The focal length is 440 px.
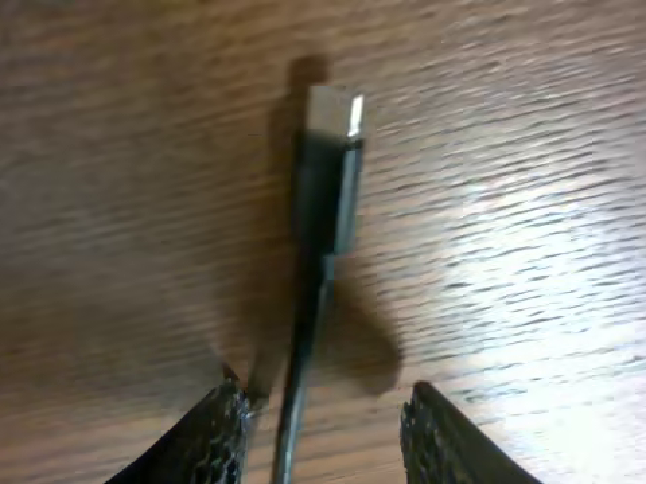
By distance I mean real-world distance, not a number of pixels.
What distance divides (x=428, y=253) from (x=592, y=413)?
7.6cm

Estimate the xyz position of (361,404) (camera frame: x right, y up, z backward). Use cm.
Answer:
(0.9, -3.8, -10.3)

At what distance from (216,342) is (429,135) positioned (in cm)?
5.7

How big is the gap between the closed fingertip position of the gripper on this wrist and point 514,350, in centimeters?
4.4

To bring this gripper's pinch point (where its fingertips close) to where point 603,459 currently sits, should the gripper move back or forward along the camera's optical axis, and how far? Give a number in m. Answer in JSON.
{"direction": "forward", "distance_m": 0.034}

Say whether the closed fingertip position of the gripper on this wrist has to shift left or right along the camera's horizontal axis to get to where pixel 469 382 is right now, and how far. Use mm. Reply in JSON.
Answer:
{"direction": "right", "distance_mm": 34}

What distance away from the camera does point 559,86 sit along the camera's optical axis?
0.230 feet

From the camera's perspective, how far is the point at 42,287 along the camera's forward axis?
0.078 meters

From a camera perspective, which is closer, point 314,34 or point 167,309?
point 314,34

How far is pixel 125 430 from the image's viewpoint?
98 millimetres

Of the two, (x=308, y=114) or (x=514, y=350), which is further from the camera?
(x=514, y=350)

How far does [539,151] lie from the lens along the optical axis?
0.075 m

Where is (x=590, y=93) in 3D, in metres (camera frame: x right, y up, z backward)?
(0.044, 0.025, -0.071)

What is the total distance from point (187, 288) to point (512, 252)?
0.206 ft

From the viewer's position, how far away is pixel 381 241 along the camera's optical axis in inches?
3.19

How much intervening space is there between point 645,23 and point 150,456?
0.098 meters

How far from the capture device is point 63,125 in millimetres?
64

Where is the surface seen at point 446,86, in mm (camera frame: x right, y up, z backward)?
(19, 24, -68)

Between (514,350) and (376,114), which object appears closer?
(376,114)

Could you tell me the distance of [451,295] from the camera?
0.293 feet

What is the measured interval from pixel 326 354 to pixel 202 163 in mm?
48

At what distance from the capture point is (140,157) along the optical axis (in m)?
0.068

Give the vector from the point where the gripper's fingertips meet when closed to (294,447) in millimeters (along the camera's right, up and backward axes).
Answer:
(-8, -16, -12)

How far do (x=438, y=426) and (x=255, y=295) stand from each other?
0.040m

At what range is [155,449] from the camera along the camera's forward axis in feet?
0.207
